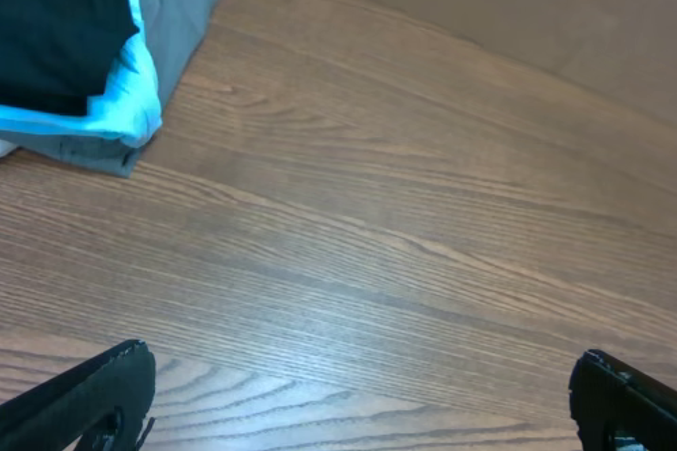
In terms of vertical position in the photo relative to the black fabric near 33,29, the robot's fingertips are further down.
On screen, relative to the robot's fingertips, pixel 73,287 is higher.
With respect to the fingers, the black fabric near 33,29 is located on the left.
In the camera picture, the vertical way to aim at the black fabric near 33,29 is up.
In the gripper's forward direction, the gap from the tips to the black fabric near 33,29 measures 0.238 m.
